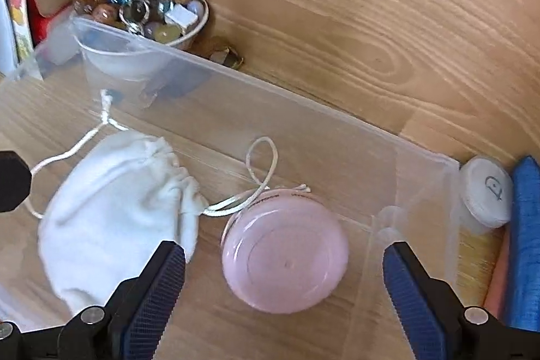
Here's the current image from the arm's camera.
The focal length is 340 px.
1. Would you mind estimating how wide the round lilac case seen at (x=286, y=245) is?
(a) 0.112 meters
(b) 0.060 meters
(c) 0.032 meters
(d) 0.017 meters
b
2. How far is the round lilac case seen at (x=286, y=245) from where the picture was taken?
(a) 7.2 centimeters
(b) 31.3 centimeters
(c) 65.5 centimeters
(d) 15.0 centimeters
d
